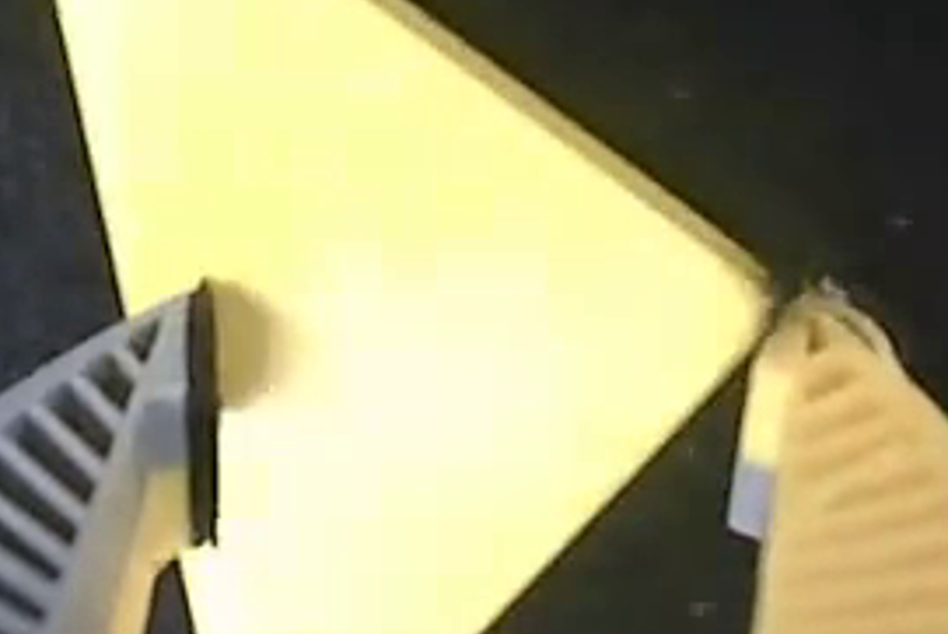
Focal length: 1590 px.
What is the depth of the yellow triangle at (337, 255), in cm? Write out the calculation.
True span ≈ 3.9 cm
Edge pixels: (129, 302), (651, 186)
Span in the image = √((651 − 129)² + (302 − 186)²) = 535 px
Depth = focal length × true span ÷ span in the image = 1590 × 3.9 ÷ 535 = 11.6 cm
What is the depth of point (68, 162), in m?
0.121
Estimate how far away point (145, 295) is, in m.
0.119
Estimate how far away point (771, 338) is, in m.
0.114
